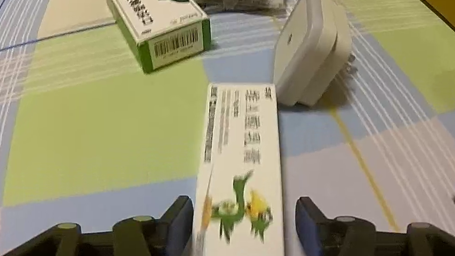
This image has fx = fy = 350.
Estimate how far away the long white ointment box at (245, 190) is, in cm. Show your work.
Real span: about 3.8 cm
Edge pixels: (196, 190), (282, 190)
Apparent span = 282 - 196 = 86 px
Distance = focal length * real span / apparent span = 350 * 3.8 / 86 = 15.5 cm
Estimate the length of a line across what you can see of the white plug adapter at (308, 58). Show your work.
Real span: about 7.1 cm
Edge pixels: (284, 106), (336, 3)
Apparent span = sqrt((336 - 284)^2 + (106 - 3)^2) = 115 px
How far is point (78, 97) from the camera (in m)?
0.23
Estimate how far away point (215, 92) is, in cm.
18.8
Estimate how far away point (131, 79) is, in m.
0.24
